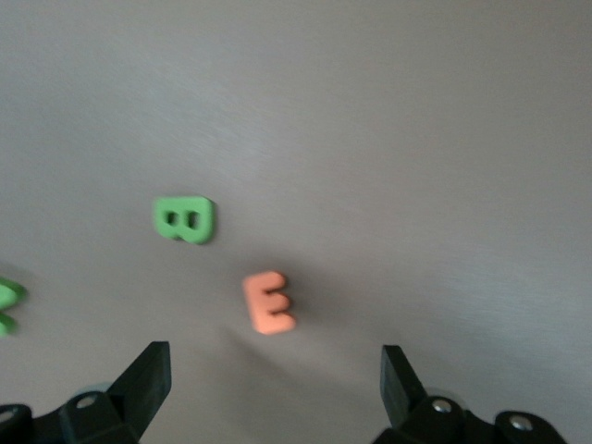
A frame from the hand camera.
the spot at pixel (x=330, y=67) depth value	19.9 cm.
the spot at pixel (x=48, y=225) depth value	20.9 cm.
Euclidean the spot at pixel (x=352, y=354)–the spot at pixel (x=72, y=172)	19.3 cm.
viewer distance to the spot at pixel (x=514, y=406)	19.8 cm.
